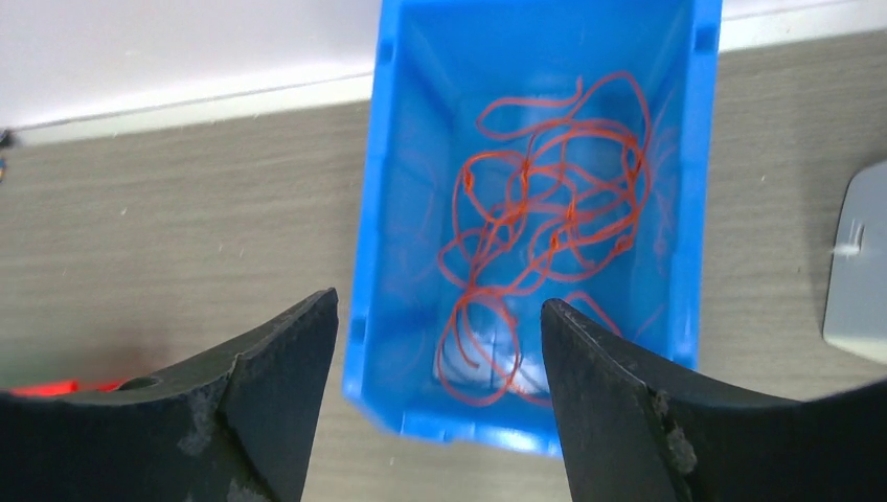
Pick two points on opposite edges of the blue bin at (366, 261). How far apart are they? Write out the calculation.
True size ≈ 14.6 cm
Edges: (361, 211), (703, 233)
Size in pixels = sqrt((703 - 361)^2 + (233 - 211)^2) = 343 px
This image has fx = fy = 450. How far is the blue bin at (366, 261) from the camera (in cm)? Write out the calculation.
Depth = focal length * true size / size in pixels = 450 * 14.6 / 343 = 19.2 cm
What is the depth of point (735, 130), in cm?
28.0
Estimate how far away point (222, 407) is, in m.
0.074
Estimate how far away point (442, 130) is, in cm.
29.7
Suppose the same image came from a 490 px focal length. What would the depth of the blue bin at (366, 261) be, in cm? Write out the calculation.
Depth = focal length * true size / size in pixels = 490 * 14.6 / 343 = 20.9 cm
